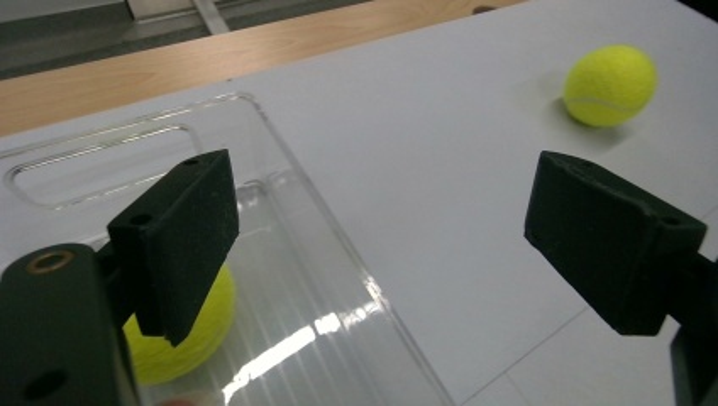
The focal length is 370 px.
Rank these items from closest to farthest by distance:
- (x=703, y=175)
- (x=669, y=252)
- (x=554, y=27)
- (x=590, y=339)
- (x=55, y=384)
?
(x=55, y=384)
(x=669, y=252)
(x=590, y=339)
(x=703, y=175)
(x=554, y=27)

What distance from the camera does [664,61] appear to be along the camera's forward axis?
0.412 meters

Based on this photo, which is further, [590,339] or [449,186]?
[449,186]

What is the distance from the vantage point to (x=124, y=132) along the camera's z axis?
0.600 ft

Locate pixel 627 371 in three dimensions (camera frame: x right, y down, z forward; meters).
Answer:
(0.155, 0.097, 0.210)

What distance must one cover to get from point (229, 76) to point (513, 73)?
0.280 metres

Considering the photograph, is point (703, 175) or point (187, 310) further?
point (703, 175)

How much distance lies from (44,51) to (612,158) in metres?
1.744

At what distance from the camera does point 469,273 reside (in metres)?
0.233

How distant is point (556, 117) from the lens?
33.3 centimetres

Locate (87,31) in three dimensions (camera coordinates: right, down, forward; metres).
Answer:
(-1.042, -0.660, 1.398)

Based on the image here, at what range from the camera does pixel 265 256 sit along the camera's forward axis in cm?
22.4

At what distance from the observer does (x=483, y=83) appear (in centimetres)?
35.1

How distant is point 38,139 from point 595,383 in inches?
15.70

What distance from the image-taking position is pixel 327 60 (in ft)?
1.146

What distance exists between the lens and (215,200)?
0.297 ft

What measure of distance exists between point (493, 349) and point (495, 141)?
6.73 inches

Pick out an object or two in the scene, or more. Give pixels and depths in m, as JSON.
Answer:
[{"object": "ball", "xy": [200, 347], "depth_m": 0.163}]
